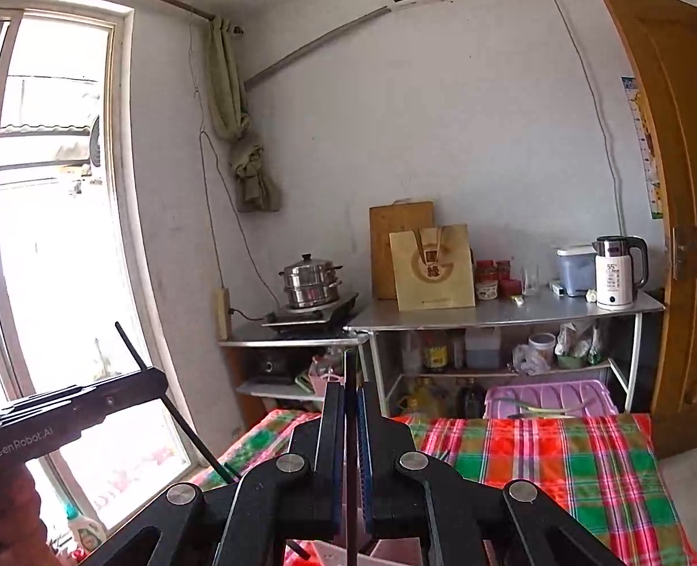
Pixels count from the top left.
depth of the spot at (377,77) About 152.5cm.
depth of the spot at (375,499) About 6.8cm.
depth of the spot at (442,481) About 6.9cm.
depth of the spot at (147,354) About 130.3cm.
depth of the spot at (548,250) About 138.7cm.
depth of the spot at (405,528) About 6.3cm.
